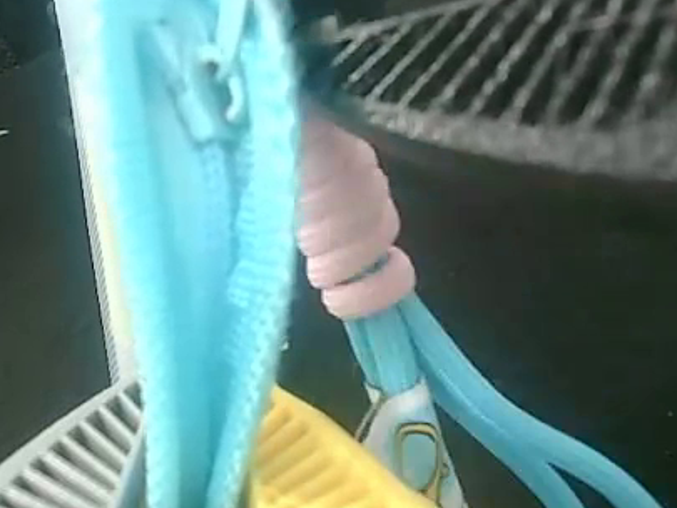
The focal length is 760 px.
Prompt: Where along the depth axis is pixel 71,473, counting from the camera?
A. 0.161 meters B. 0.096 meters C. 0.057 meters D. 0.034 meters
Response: B

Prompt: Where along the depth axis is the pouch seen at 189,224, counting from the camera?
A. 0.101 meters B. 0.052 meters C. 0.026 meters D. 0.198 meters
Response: A

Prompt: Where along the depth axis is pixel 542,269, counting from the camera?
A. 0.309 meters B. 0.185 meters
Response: A

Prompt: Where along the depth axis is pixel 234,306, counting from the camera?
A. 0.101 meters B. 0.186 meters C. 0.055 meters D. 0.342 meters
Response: A

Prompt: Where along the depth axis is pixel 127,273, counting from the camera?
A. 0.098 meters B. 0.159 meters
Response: A

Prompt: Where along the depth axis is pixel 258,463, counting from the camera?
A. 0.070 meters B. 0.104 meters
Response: B

